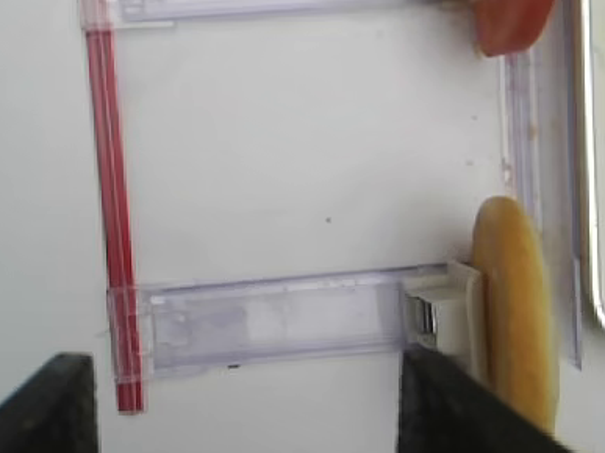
What distance along the pointing axis separates the jaws from the tomato slice at 511,14, in centimeters? 16.7
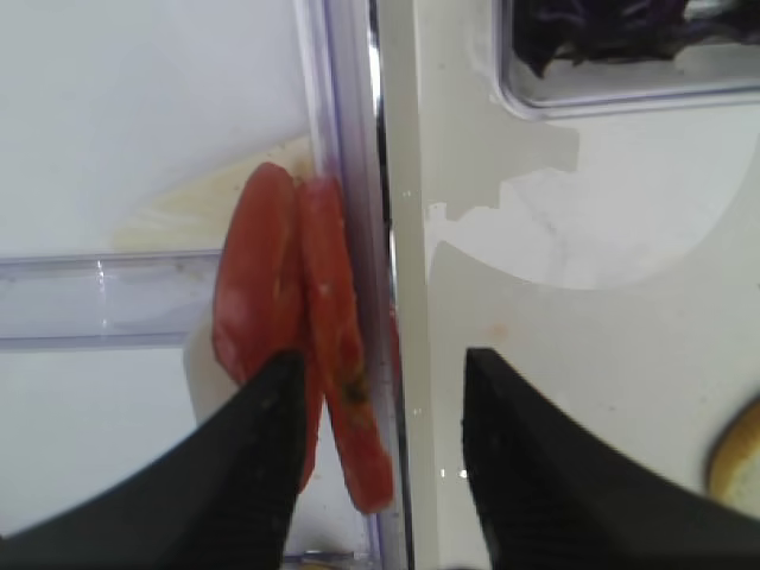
What distance along the pointing axis separates the jaws from the tomato slice at 339,349, in centimeters? 1.6
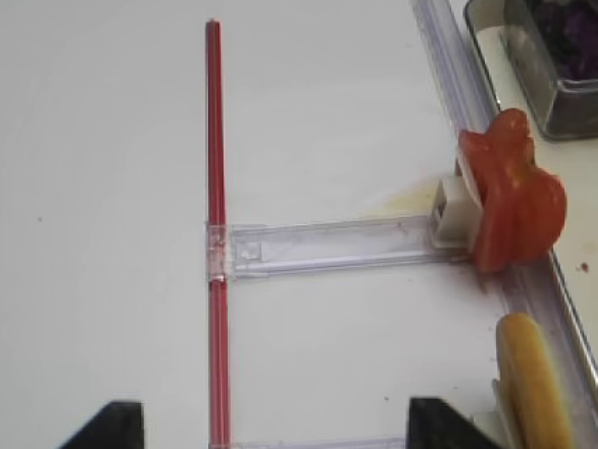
What distance along the pointing axis separates the jaws from the tomato slice at 523,199, in centimeters? 24.3
